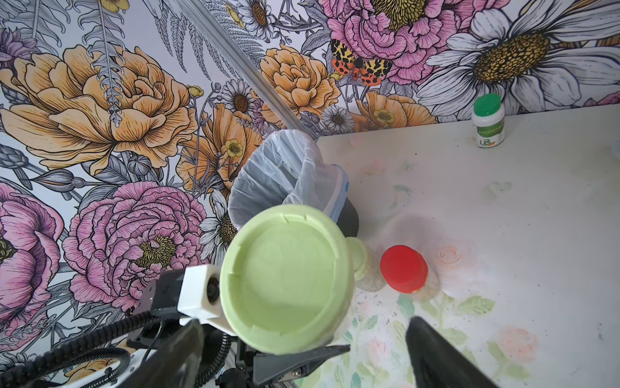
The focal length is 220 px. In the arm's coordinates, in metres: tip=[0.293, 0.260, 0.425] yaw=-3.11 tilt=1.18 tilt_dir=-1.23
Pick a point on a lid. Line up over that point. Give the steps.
Lid: pixel (284, 278)
Going straight down, the gripper lands at: (323, 330)
Offset right in the picture ≈ -0.015 m
Offset up in the picture ≈ 0.022 m
Picture right, in the arm's axes = (cos(yaw), sin(yaw)) = (cos(-3.11), sin(-3.11)) = (-1.000, -0.032)
Picture up, in the arm's axes = (-sin(yaw), cos(yaw)) = (0.032, -1.000)
Move = offset right × picture right + offset up × picture up = -0.015 × (-1.000, -0.032) + 0.022 × (0.032, -1.000) = (0.016, -0.022) m
New position = tip + move = (0.293, 0.260) + (0.016, -0.022) = (0.309, 0.238) m
Distance to move = √(0.016² + (-0.022)²) = 0.027 m
Already lined up (within 0.02 m)? 0.027 ≥ 0.02, so no
